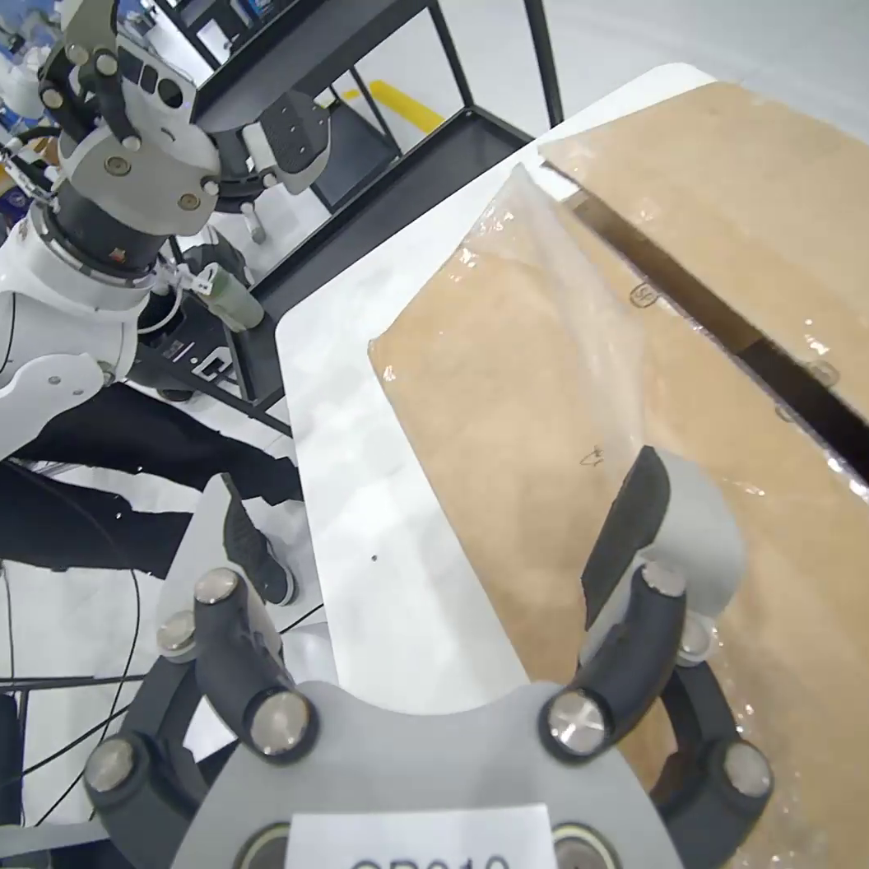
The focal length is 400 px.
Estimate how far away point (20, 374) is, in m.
0.247
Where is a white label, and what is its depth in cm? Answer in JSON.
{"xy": [479, 837], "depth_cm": 5.0}
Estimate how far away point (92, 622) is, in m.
1.291
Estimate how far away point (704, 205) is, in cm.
15.7
